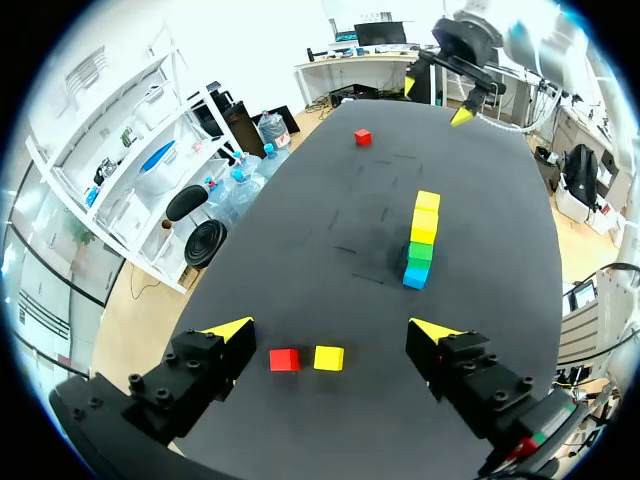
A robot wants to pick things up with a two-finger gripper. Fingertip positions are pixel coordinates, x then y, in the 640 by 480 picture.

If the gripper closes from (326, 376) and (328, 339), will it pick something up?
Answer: Yes

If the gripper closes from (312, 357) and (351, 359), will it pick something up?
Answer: Yes

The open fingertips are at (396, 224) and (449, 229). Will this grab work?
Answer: Yes

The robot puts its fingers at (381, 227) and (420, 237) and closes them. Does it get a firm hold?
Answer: No

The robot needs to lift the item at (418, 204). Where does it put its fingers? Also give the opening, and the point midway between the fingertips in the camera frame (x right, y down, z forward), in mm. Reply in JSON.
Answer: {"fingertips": [[403, 233], [440, 239]], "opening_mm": 52, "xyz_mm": [120, -11, 255]}

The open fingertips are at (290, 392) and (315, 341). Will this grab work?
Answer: No

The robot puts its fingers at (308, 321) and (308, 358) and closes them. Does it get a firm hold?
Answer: No

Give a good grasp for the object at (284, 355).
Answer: [[285, 384], [286, 336]]

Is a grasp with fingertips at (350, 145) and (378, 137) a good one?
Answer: Yes

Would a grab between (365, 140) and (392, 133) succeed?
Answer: No

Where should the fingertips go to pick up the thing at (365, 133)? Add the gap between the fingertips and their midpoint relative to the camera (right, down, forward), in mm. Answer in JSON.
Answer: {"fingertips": [[349, 140], [377, 141]], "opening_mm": 73, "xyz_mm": [86, -264, 488]}

